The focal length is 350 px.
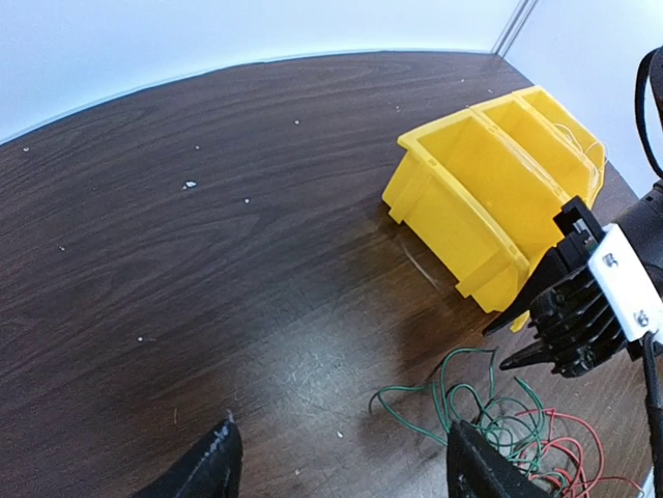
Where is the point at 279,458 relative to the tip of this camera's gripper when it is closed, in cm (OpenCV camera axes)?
(-4.1, 7.5, 10.6)

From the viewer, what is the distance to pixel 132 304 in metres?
0.22

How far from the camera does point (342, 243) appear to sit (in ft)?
0.96

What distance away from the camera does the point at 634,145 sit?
540 millimetres

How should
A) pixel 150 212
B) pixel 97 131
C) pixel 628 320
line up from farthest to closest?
pixel 97 131 → pixel 150 212 → pixel 628 320

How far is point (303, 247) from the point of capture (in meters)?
0.28

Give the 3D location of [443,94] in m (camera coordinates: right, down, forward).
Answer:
(0.156, -0.248, 0.472)

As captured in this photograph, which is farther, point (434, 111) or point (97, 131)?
point (434, 111)

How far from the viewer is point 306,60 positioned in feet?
1.42

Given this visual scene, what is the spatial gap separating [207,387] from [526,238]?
1.062 feet

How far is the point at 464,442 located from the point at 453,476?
0.02 meters

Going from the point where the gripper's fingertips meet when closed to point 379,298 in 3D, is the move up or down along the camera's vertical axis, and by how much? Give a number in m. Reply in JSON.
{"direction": "up", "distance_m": 0.022}

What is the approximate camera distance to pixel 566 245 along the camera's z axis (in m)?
0.17

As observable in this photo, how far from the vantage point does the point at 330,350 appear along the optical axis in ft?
0.80

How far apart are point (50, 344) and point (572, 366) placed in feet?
1.01

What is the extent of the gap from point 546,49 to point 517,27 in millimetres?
87

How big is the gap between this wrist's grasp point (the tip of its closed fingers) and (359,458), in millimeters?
144

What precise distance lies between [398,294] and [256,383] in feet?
0.43

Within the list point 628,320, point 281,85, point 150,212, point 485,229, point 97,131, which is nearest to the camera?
point 628,320

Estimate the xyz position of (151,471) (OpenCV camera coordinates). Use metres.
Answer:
(-0.121, 0.135, 0.172)

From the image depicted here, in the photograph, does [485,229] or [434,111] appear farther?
[434,111]

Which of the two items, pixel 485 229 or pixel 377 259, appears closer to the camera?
pixel 485 229

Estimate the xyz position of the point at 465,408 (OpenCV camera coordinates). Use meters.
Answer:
(0.098, 0.116, 0.245)

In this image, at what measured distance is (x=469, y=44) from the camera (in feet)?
2.08

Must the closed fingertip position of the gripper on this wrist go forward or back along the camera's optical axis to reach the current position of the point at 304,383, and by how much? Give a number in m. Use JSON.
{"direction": "forward", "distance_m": 0.135}

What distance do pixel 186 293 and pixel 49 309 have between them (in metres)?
0.12

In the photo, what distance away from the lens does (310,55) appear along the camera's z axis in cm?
44.3
